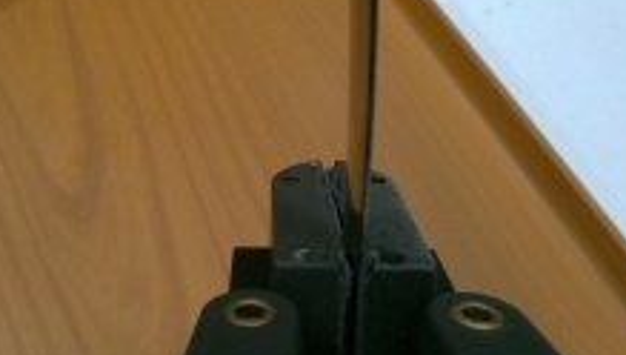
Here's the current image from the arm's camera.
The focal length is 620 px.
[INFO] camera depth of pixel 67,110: 208 mm
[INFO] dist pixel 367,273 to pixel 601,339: 137 mm
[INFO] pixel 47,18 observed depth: 226 mm
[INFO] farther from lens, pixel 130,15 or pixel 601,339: pixel 130,15
